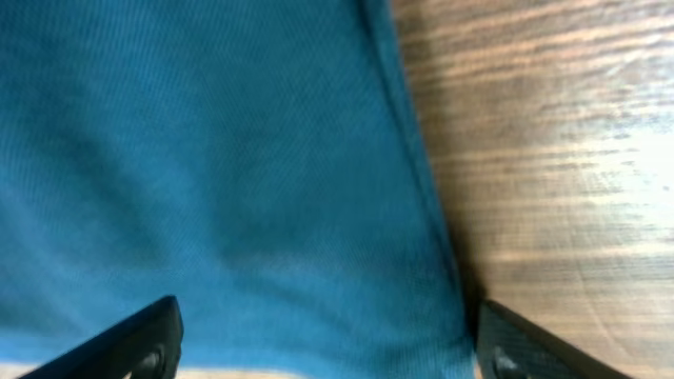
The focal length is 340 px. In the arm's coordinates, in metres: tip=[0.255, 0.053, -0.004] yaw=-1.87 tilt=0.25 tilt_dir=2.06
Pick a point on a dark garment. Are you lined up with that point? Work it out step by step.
Dark garment: pixel (216, 174)
Where the gripper would land: (335, 300)
Gap right in the image ≈ -0.031 m
Gap up in the image ≈ 0.039 m
Image right, in the arm's axes = (cos(yaw), sin(yaw)) = (cos(-1.87), sin(-1.87)) = (-0.295, -0.956)
Image up, in the arm's axes = (-sin(yaw), cos(yaw)) = (0.956, -0.295)
Move = gap right × image right + gap up × image up = -0.031 × (-0.295, -0.956) + 0.039 × (0.956, -0.295) = (0.046, 0.018) m
Target = tip + move = (0.255, 0.053) + (0.046, 0.018) = (0.301, 0.071) m
Length of the move = √(0.046² + 0.018²) = 0.049 m
Lined up (within 0.02 m)? 0.049 ≥ 0.02, so no
